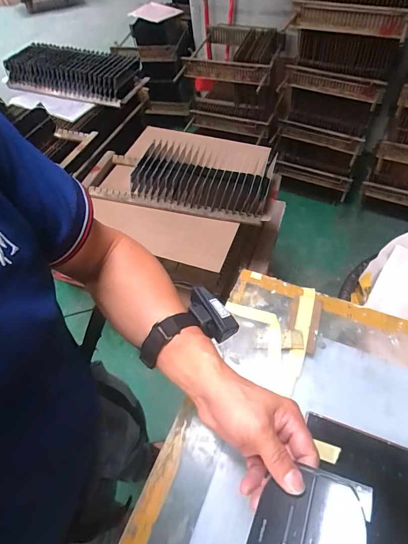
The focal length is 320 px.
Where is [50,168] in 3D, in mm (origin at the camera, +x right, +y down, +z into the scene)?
(-152, -105, 330)

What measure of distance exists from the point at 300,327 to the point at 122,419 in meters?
0.362

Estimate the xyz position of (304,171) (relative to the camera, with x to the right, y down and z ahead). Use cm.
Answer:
(56.8, -56.7, 174.7)

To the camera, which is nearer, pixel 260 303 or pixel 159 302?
pixel 159 302

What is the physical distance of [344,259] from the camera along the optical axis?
1.601 m

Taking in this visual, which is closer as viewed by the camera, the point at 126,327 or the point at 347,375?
the point at 126,327

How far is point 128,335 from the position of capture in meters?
0.392

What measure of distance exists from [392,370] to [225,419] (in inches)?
12.71

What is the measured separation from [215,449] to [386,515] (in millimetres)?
221

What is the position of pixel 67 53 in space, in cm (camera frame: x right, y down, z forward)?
(-46.0, -74.5, 109.0)

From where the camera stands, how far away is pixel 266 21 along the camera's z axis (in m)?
1.484

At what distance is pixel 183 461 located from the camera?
1.495 ft

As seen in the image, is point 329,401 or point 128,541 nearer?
point 128,541

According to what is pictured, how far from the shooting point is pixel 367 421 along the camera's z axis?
451 millimetres

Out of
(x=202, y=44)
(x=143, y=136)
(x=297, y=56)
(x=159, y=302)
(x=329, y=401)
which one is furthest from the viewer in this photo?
(x=202, y=44)

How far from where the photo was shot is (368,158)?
1636mm

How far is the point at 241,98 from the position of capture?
1.532 meters

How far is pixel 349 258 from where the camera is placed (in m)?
1.599

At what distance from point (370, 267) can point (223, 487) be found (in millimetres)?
787

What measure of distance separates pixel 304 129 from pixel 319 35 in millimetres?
426

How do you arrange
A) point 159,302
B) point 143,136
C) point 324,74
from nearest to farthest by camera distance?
point 159,302, point 143,136, point 324,74

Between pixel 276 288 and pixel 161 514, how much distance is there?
14.36 inches

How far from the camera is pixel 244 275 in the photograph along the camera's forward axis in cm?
60.3
